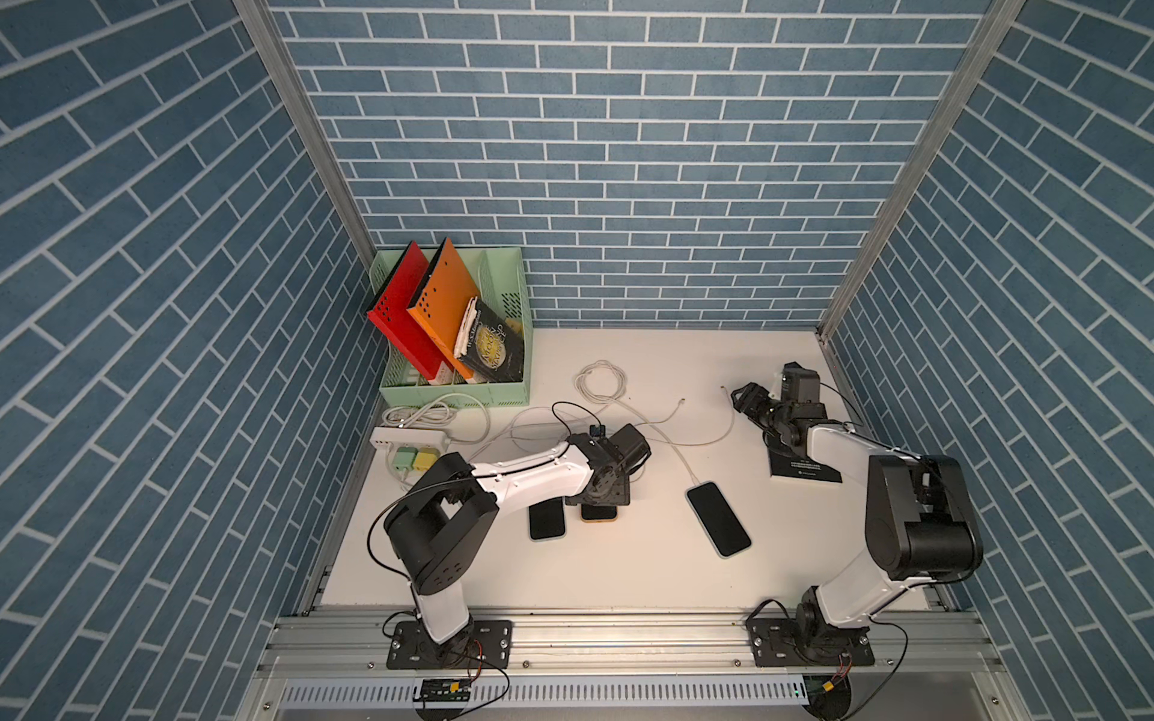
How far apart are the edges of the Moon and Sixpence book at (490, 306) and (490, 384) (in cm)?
17.8
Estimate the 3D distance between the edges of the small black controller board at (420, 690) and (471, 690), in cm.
8.8
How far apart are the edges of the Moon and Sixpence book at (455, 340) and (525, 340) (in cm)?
18.9
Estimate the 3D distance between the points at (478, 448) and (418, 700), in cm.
44.9
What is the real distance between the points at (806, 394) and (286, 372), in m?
0.92
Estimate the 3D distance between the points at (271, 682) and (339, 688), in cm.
11.5
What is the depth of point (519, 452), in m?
1.00
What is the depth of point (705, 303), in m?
1.20
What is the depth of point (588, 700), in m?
0.71
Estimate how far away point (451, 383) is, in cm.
100.3
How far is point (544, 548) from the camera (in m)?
0.85
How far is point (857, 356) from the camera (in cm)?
114.0
